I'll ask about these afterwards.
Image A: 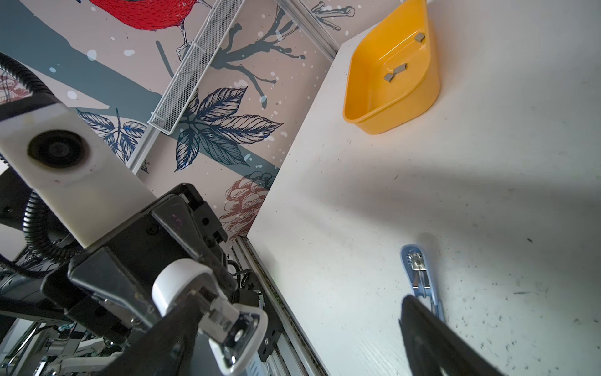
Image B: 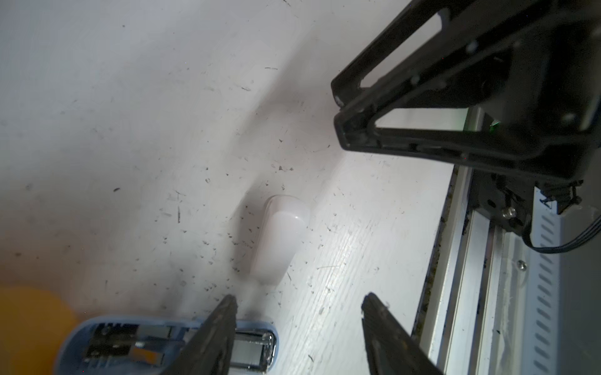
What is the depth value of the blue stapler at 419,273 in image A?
24.1 centimetres

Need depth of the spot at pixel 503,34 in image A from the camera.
30.1 centimetres

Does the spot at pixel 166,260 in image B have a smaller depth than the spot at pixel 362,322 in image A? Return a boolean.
true

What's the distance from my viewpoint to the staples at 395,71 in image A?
43.9 centimetres

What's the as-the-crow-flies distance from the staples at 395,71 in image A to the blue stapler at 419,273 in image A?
37.7 centimetres

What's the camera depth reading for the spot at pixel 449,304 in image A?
22.6 centimetres

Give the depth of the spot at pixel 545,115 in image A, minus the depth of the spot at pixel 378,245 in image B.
3.9 centimetres

